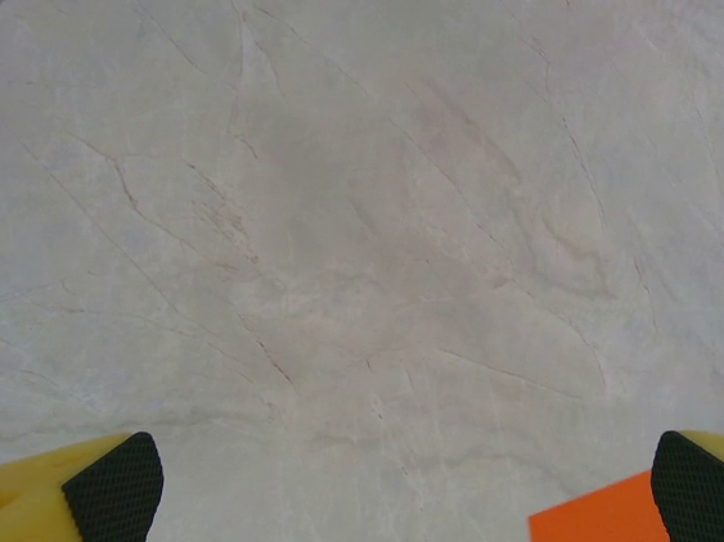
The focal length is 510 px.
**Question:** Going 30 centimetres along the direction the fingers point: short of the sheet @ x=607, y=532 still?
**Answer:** no

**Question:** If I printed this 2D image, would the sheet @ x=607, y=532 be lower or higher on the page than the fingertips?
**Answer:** lower

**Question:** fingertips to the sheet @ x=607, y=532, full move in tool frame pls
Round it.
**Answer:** right 0.13 metres, then down 0.21 metres, then forward 0.14 metres

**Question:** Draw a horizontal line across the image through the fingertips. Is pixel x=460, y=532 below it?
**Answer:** yes

